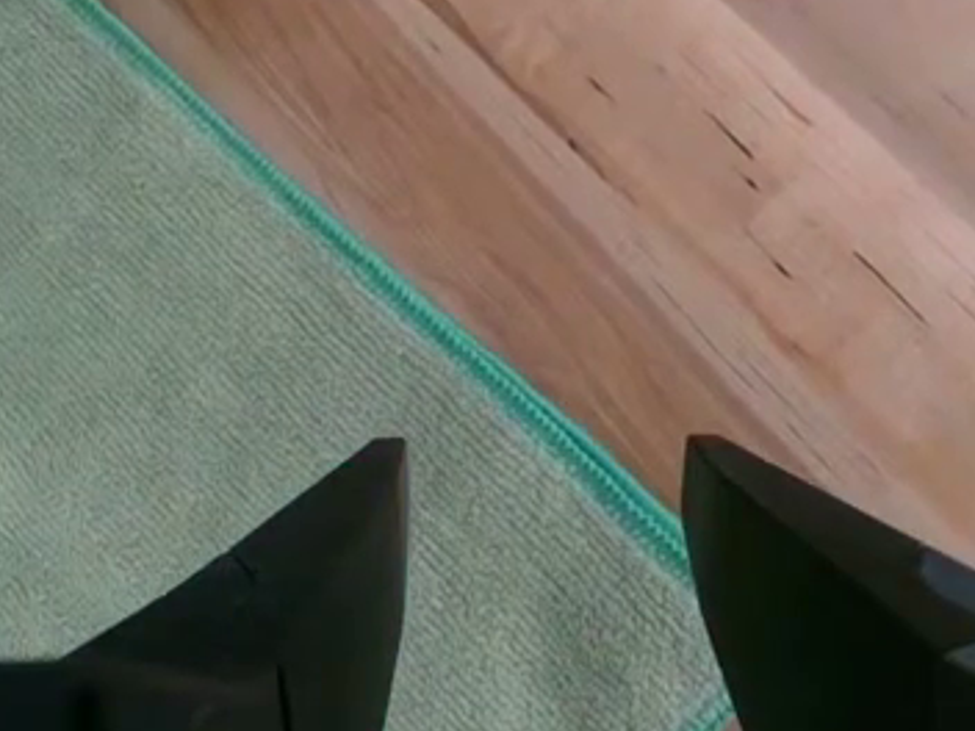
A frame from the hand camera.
the teal hem at column 649, row 521 side relative to gripper (left/right):
Right.
Vertical TCP aim correction toward the teal hem at column 649, row 521 (wrist cam):
Down.
gripper advance to level with the teal hem at column 649, row 521:
0.066 metres.
